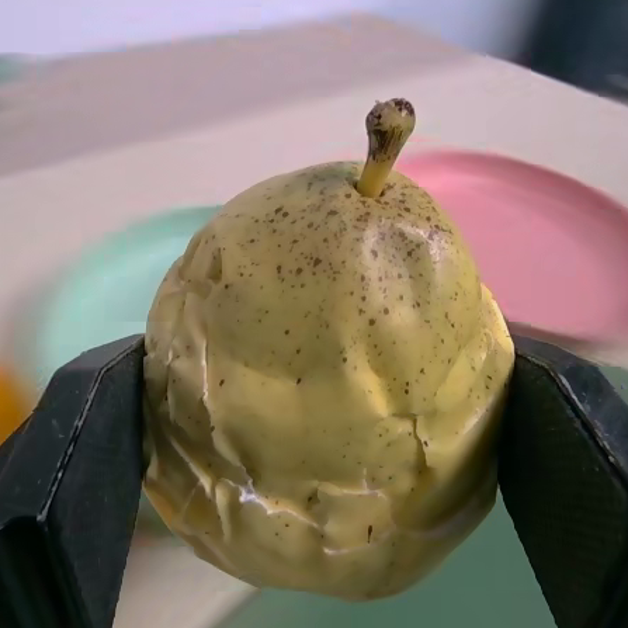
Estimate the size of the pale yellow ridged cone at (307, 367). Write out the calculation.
Actual span ≈ 6.5 cm
Edge pixels: (234, 197), (404, 589)
Apparent span = √((404 - 234)² + (589 - 197)²) = 427 px
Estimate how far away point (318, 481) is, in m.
0.07
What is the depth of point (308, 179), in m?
0.09
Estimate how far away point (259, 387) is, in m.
0.08
